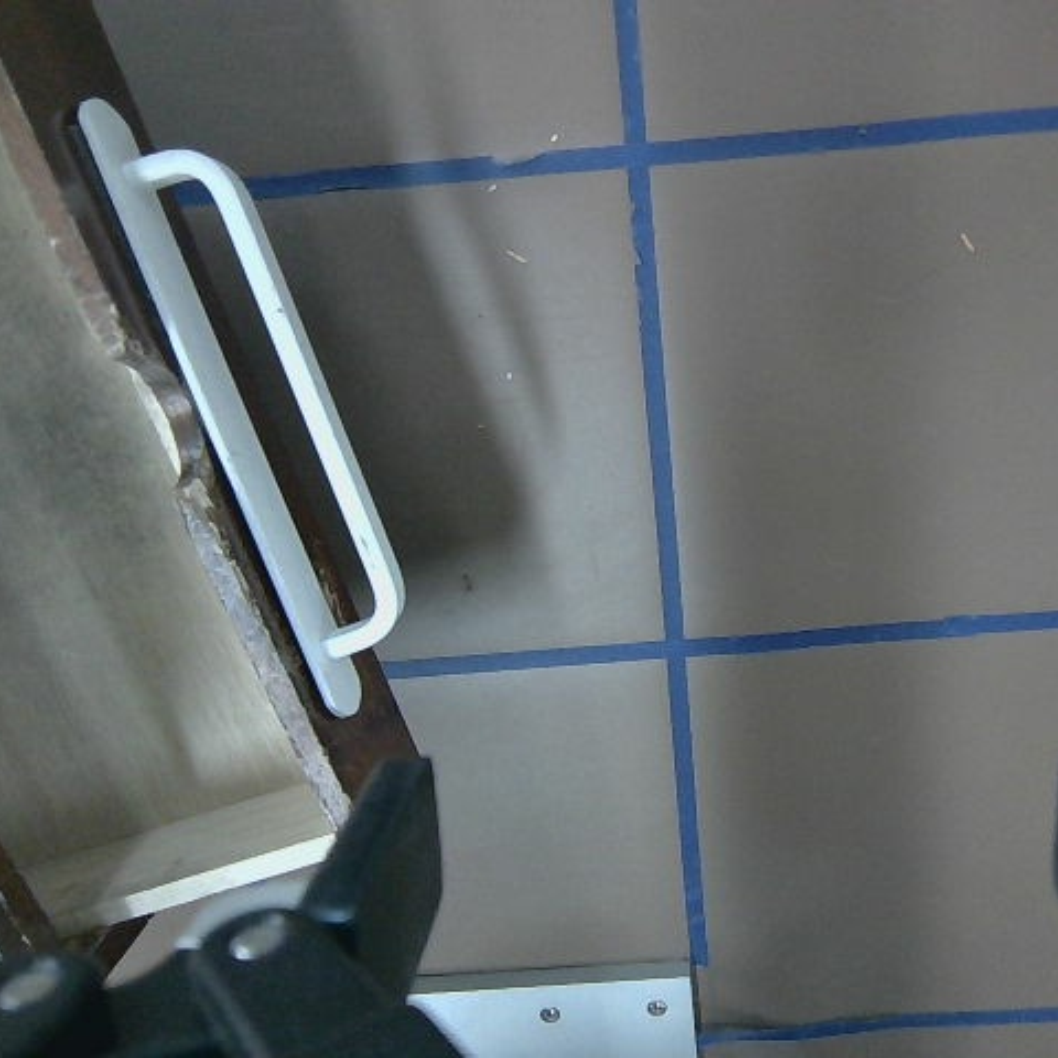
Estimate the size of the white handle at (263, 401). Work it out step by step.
Real size ≈ 16.3 cm
Edges: (161, 152), (365, 650)
Size in pixels = √((365 - 161)² + (650 - 152)²) = 538 px
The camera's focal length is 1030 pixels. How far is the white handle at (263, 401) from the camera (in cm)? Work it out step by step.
Distance from the camera = focal length × real size / size in pixels = 1030 × 16.3 / 538 = 31.2 cm
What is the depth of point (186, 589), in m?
0.37
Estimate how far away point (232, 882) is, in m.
0.36
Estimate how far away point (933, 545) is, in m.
0.51
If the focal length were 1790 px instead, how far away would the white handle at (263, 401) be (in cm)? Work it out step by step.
Distance from the camera = focal length × real size / size in pixels = 1790 × 16.3 / 538 = 54.2 cm
